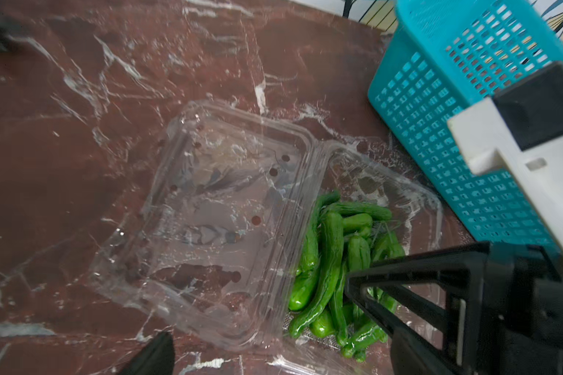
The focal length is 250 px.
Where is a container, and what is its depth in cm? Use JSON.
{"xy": [197, 261], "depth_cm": 20.9}
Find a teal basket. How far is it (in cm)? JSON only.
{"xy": [471, 41], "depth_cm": 36.7}
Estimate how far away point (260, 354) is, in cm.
20.4
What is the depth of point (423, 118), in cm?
27.3
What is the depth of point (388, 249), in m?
0.24
